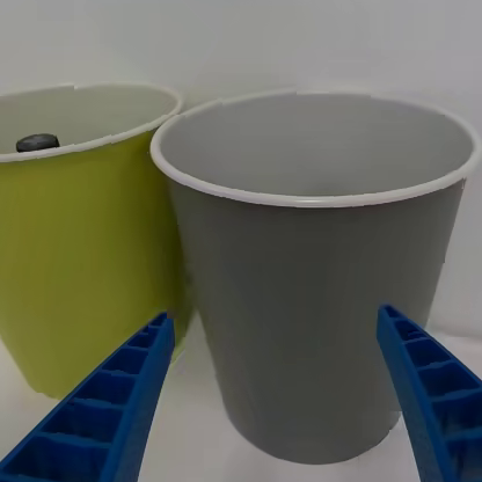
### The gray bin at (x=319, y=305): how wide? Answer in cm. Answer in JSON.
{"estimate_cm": 16.8}

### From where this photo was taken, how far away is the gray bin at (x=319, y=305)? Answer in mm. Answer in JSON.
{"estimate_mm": 248}

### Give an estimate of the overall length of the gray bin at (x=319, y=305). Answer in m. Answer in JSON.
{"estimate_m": 0.276}

